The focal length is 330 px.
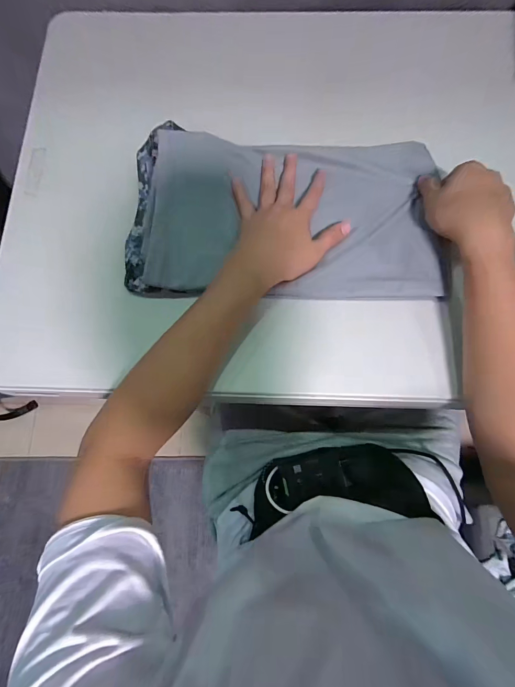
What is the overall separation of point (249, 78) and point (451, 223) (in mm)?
430

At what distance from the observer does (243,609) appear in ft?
0.873

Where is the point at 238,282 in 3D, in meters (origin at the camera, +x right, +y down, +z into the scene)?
(-0.020, -0.066, 0.360)

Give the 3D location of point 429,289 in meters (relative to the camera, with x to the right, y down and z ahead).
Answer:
(0.205, -0.063, 0.396)

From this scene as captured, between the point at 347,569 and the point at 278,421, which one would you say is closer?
the point at 347,569

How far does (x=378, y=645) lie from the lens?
0.715 feet

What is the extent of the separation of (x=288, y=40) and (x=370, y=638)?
29.50 inches

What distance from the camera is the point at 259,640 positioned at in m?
0.234

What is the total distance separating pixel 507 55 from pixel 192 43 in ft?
1.508

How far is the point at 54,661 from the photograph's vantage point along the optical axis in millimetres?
191

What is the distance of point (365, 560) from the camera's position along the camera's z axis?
0.305m

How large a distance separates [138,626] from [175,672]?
0.039 meters

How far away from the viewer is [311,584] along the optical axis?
291mm

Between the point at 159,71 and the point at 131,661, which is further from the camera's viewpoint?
the point at 159,71

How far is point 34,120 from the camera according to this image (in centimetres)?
46.5

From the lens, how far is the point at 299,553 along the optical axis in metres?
0.340

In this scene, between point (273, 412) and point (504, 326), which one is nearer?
point (504, 326)

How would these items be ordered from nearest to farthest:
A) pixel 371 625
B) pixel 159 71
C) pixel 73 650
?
1. pixel 73 650
2. pixel 371 625
3. pixel 159 71

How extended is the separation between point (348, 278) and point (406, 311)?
79mm

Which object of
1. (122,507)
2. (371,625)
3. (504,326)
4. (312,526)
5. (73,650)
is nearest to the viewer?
(73,650)

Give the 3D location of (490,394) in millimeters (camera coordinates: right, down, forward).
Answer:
(235, 52, 333)

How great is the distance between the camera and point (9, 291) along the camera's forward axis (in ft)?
1.399

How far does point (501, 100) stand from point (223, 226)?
45.0cm
